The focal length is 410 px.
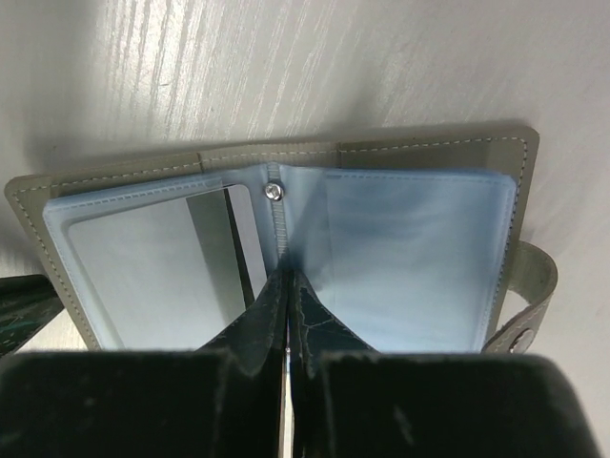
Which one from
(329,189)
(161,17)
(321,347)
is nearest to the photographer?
(321,347)

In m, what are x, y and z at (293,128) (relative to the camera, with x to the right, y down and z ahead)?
(-0.004, -0.030, 0.122)

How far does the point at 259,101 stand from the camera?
0.12 metres

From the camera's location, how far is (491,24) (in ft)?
0.35

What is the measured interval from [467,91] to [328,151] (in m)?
0.04

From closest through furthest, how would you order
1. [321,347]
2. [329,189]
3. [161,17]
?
[321,347] → [161,17] → [329,189]

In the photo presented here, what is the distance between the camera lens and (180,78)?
114 mm

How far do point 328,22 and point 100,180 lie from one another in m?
0.08

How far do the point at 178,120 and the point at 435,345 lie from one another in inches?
4.61

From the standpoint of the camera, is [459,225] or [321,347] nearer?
[321,347]

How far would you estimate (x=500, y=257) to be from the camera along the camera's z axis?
0.442 ft

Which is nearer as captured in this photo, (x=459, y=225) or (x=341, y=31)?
(x=341, y=31)

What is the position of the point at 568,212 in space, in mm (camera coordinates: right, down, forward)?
(86, -5, 136)

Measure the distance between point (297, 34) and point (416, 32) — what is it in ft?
0.10

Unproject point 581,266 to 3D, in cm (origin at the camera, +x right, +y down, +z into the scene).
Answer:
(9.8, 1.3, 14.7)

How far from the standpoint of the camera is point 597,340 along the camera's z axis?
16.7cm

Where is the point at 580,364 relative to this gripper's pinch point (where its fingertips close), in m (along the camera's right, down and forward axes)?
(0.122, 0.039, 0.025)

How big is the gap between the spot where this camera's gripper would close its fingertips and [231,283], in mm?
20

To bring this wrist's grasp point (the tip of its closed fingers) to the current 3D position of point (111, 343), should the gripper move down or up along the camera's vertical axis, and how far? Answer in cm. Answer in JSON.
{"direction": "down", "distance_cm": 2.4}

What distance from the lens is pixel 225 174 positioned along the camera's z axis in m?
0.13

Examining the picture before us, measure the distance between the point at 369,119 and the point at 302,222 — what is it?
0.123 feet

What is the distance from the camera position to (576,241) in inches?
5.59

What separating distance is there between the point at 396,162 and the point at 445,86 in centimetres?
2.5

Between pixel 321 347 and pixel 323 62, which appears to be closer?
pixel 321 347

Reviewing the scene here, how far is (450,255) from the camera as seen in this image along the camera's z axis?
0.439ft

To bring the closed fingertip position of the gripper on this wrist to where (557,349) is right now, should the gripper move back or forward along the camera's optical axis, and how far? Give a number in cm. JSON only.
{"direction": "forward", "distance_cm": 2.1}

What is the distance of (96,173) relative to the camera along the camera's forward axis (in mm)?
126
